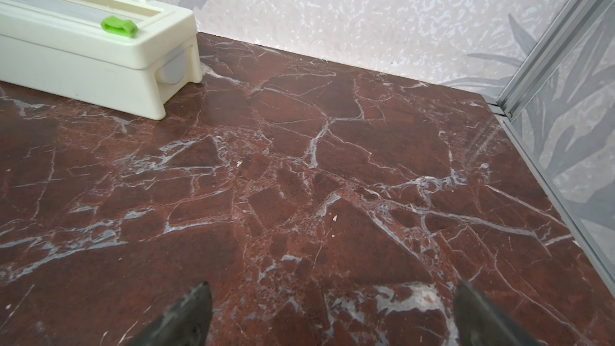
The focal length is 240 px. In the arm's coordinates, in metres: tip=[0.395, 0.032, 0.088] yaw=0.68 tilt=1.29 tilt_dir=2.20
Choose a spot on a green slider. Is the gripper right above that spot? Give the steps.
Green slider: pixel (117, 26)
Where the gripper would land: (311, 343)
Error right in the picture ≈ -0.174 m
Error up in the picture ≈ 0.166 m
Picture right, in the arm's axes = (cos(yaw), sin(yaw)) = (cos(0.68), sin(0.68)) = (0.778, 0.629)
Picture up, in the arm's axes = (-sin(yaw), cos(yaw)) = (-0.629, 0.778)
Move = error right * picture right + error up * picture up = -0.174 * (0.778, 0.629) + 0.166 * (-0.629, 0.778) = (-0.240, 0.020) m
New position = tip + move = (0.395, 0.032) + (-0.240, 0.020) = (0.155, 0.052) m
Length of the move = sqrt((-0.240)^2 + 0.020^2) = 0.241 m
Lined up (within 0.02 m)? 0.241 >= 0.02, so no
